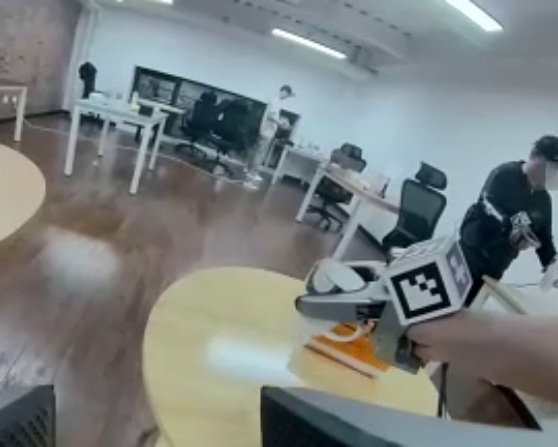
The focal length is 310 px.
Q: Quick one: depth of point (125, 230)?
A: Its depth is about 217.6 cm.
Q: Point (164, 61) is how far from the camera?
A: Looks like 498.7 cm.
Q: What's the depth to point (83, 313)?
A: Close to 130.6 cm.
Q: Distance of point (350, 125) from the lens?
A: About 596.1 cm from the camera.
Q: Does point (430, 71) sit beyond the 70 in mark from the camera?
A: yes
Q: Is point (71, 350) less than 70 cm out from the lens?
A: no
